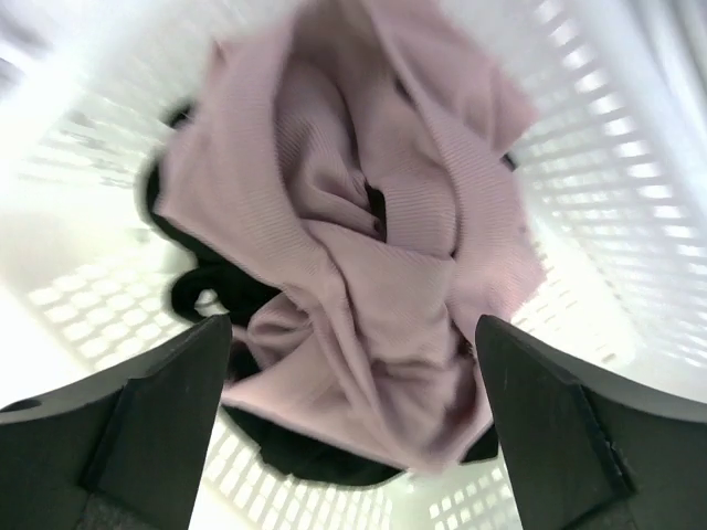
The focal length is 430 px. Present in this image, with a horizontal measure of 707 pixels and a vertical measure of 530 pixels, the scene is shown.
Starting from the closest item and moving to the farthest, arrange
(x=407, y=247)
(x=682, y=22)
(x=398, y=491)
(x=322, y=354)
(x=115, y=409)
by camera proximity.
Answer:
(x=115, y=409), (x=407, y=247), (x=322, y=354), (x=682, y=22), (x=398, y=491)

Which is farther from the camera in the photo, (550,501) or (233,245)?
(233,245)

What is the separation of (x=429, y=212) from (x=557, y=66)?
8.9 centimetres

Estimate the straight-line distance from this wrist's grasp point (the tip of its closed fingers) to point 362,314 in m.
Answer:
0.03

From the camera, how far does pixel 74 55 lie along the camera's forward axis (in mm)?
160

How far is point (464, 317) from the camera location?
186 millimetres

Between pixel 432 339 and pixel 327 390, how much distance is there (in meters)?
0.06

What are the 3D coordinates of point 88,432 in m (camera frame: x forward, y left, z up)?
(0.071, 0.045, -0.027)

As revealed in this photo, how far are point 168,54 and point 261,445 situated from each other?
0.20 m

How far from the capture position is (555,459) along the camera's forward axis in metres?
0.09

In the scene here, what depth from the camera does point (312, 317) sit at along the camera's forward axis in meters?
0.19

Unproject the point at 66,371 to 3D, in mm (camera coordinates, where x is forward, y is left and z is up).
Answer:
(188, 128, -45)

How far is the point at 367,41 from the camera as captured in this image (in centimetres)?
17.2

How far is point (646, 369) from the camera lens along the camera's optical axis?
0.892 ft

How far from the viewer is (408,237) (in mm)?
163

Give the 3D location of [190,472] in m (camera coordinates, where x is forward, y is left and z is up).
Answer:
(0.114, 0.044, -0.054)

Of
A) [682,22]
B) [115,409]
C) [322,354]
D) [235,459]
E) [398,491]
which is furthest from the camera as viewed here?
[398,491]

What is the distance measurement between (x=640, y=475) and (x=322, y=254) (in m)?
0.12

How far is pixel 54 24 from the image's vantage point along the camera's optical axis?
0.24 m

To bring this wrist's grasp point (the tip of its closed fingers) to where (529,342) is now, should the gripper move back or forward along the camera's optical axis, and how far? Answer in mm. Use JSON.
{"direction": "back", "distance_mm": 35}

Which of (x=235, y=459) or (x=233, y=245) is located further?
(x=235, y=459)

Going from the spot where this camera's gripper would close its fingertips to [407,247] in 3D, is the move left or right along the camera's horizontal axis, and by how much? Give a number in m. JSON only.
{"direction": "right", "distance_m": 0.020}

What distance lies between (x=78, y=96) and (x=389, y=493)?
300 millimetres

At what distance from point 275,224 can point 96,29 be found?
97 mm

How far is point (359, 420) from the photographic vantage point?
20.0cm

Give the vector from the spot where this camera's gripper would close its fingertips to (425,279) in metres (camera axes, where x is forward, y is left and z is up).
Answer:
(0.017, -0.028, 0.016)

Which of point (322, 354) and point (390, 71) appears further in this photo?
point (322, 354)
